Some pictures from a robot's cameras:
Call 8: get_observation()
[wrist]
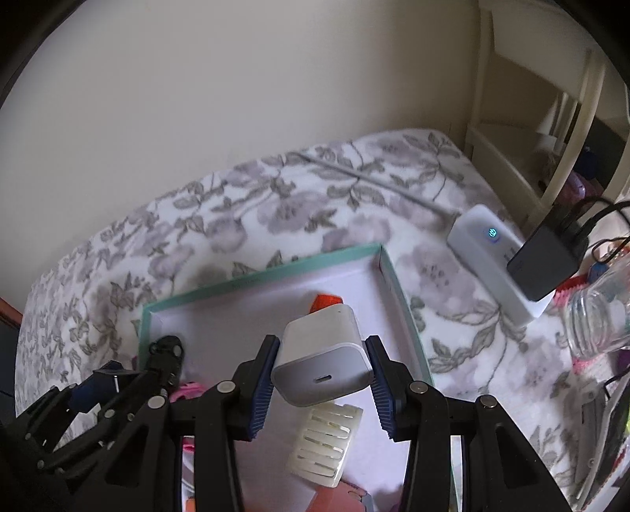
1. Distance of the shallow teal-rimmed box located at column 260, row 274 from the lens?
7.4 inches.
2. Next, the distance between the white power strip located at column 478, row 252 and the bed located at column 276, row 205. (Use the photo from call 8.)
8.3 inches.
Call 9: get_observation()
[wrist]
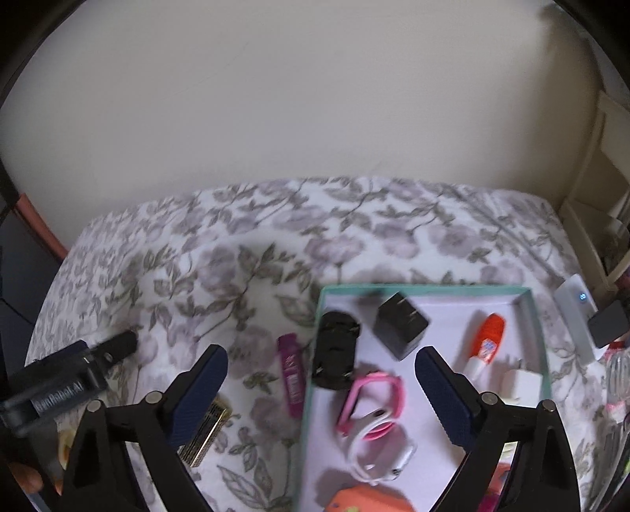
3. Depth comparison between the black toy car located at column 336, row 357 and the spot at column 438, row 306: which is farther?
The spot at column 438, row 306.
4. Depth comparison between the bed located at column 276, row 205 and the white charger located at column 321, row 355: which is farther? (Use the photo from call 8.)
The bed.
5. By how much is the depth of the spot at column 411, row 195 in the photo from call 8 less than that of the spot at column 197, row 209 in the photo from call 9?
6.0 inches.
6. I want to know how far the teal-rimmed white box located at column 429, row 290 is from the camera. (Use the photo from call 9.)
8.4 inches.
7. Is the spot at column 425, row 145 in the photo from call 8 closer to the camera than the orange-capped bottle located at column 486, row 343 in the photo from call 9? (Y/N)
N.
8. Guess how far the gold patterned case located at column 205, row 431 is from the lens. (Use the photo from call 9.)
7.2 inches.
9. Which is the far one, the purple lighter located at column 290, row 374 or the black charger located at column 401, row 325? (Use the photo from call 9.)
The purple lighter.
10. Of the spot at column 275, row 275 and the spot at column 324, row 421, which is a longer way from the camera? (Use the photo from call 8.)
The spot at column 275, row 275.
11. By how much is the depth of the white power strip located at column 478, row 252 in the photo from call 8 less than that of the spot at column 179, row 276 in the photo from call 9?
5.1 inches.
